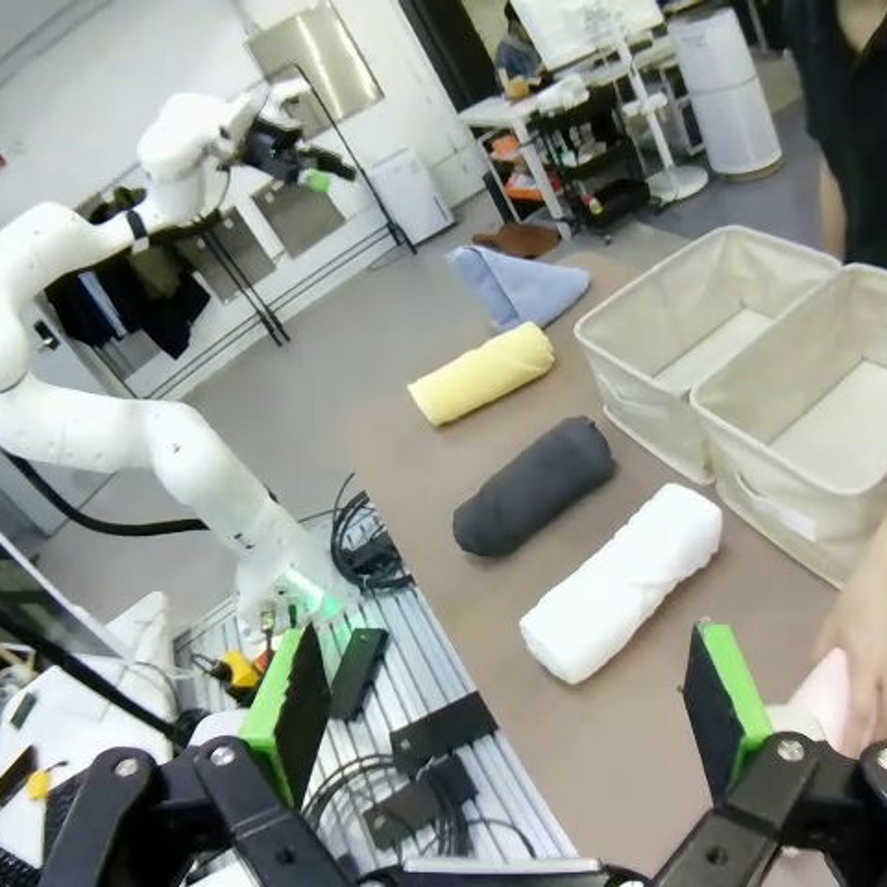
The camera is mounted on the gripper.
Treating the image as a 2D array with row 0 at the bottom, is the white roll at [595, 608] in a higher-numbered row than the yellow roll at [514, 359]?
No.
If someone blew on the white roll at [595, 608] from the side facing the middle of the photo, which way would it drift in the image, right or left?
Right.
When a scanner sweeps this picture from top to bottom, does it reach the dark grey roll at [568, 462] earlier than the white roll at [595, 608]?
Yes.
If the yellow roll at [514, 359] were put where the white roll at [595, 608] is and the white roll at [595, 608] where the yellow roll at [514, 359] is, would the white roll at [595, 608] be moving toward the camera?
No.
